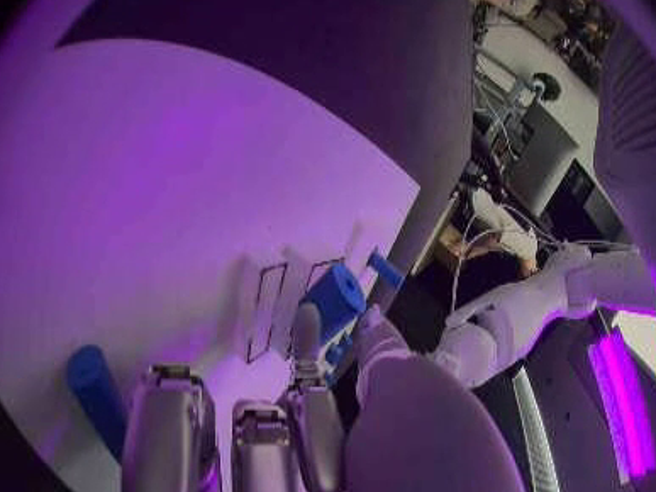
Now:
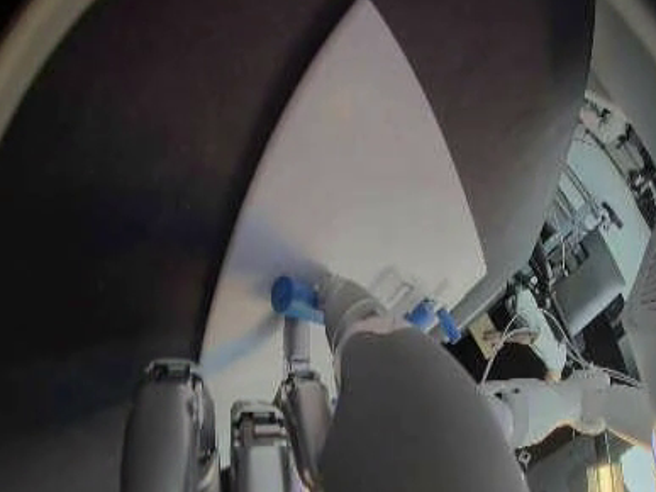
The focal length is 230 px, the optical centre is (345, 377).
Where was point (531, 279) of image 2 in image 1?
[480, 176]
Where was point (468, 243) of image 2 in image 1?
[366, 162]
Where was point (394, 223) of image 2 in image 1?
[190, 211]
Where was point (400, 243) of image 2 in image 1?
[229, 224]
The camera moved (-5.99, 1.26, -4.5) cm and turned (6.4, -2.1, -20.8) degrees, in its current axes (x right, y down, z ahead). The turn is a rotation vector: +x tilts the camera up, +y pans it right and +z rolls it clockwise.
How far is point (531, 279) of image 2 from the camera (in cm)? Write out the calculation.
Match in image 1: (480, 176)
Lens distortion: too large to triangulate
Depth ~ 63.8 cm
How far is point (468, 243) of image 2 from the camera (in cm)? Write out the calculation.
Match in image 1: (366, 162)
Lens distortion: too large to triangulate
Depth ~ 18.7 cm
